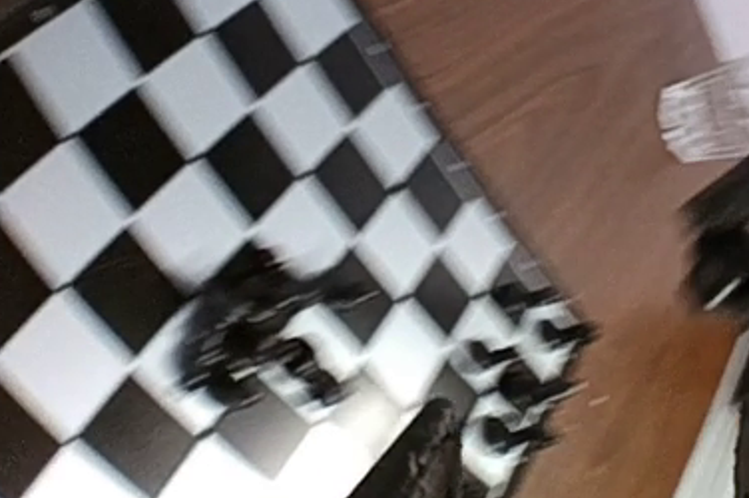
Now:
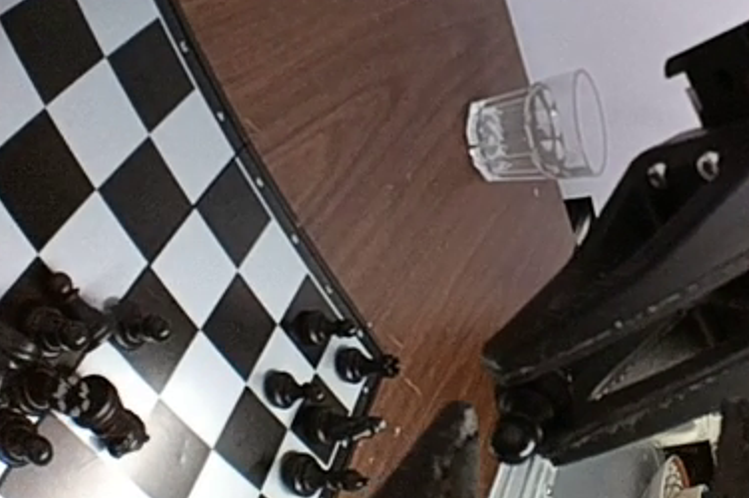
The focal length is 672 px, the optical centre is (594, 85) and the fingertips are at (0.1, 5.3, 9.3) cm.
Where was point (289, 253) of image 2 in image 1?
[482, 231]
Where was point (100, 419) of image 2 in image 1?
[306, 370]
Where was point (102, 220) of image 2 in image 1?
[306, 202]
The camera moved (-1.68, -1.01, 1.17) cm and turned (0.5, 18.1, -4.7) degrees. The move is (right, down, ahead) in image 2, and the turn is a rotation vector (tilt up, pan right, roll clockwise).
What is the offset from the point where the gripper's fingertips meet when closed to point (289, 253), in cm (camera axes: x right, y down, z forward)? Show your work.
In image 1: (482, 231)
Lens distortion: too large to triangulate
Depth ≈ 26.2 cm
Right of the camera ≈ -13.1 cm
Down from the camera ≈ 7.2 cm
From the fingertips = (right, down, depth) - fingertips = (-13.1, 7.2, 26.2) - (0.1, 5.3, 9.3) = (-13.2, 1.9, 16.9) cm
Between the fingers? no
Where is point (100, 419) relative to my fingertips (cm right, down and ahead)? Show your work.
In image 1: (306, 370)
Lens distortion: too large to triangulate
Depth ≈ 13.8 cm
Right of the camera ≈ -13.9 cm
Down from the camera ≈ 9.4 cm
From the fingertips = (right, down, depth) - fingertips = (-13.9, 9.4, 13.8) - (0.1, 5.3, 9.3) = (-14.0, 4.1, 4.5) cm
Between the fingers? no
